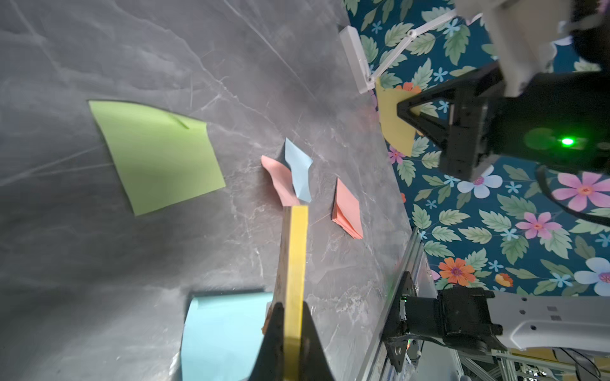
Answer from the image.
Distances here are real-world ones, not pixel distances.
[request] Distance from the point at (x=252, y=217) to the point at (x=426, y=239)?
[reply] 0.683 metres
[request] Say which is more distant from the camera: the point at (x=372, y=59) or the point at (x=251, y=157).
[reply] The point at (x=372, y=59)
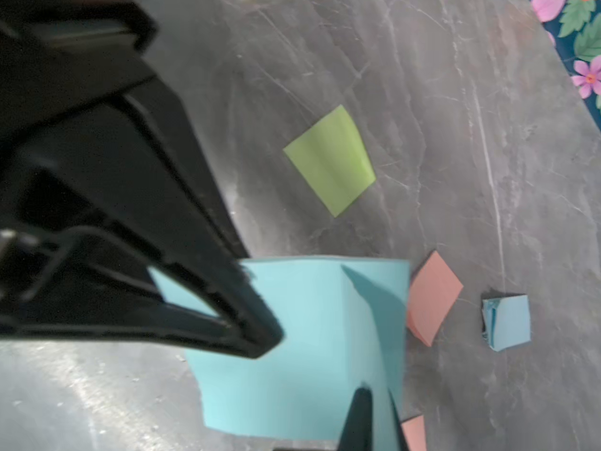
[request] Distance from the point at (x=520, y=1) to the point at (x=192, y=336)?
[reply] 0.548 metres
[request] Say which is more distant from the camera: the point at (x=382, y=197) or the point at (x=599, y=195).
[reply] The point at (x=599, y=195)
